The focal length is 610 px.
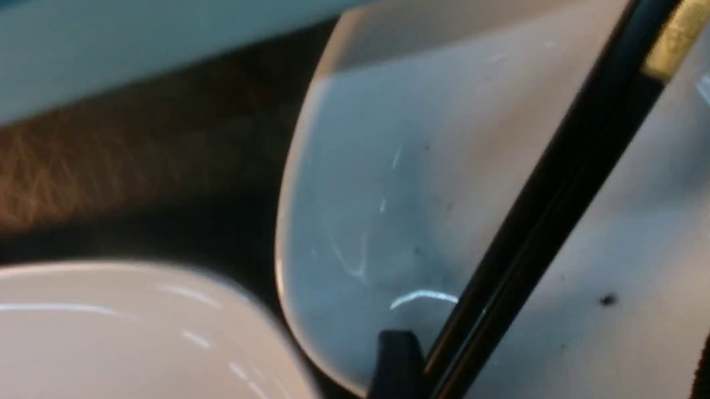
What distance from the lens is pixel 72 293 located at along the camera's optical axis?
0.192 m

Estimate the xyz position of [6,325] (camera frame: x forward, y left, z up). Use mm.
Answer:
(202, 118, -43)

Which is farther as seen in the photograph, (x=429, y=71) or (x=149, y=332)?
(x=149, y=332)

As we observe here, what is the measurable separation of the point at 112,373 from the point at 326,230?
9.6 centimetres

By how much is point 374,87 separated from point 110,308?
112 millimetres

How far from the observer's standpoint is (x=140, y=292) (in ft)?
0.618

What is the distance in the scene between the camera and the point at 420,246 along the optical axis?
175 millimetres

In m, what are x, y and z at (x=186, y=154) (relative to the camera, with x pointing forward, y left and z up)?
(0.179, 0.050, 0.013)

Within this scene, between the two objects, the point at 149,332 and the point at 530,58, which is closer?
the point at 530,58

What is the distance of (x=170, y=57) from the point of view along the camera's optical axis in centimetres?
8.3

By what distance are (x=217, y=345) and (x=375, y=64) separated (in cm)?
10.3

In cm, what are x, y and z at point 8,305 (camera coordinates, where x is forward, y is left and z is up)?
(19.9, 11.5, -3.5)

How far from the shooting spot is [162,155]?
0.590 feet

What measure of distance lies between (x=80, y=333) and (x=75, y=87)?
0.136 m

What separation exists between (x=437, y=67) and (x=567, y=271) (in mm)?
68

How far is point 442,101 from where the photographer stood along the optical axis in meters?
0.163

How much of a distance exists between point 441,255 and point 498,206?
21mm

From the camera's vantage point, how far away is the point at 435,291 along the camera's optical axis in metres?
0.176

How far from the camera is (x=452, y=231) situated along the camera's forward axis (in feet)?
0.568

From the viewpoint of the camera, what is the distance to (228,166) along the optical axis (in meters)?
0.178
